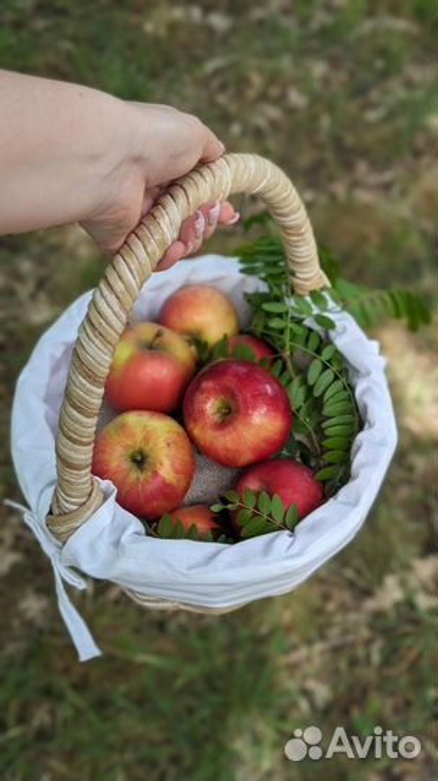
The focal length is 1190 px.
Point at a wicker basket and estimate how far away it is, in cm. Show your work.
Location: (120, 305)
Opposite edges: (46, 522), (250, 158)
Size in pixels = √((250 - 46)² + (522 - 158)²) = 417 px
True size ≈ 25.2 cm
Depth = focal length × true size / size in pixels = 1190 × 25.2 / 417 = 71.9 cm
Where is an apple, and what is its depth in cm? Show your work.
Location: (145, 462)
Opposite edges: (117, 415), (174, 508)
Size in pixels = √((174 - 117)² + (508 - 415)²) = 109 px
True size ≈ 7.5 cm
Depth = focal length × true size / size in pixels = 1190 × 7.5 / 109 = 81.9 cm
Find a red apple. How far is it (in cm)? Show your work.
Location: (236, 412)
Opposite edges: (192, 381), (282, 444)
Size in pixels = √((282 - 192)² + (444 - 381)²) = 110 px
True size ≈ 7.7 cm
Depth = focal length × true size / size in pixels = 1190 × 7.7 / 110 = 83.3 cm
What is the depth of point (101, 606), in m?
1.093
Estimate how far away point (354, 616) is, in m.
1.124
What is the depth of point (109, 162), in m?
0.750
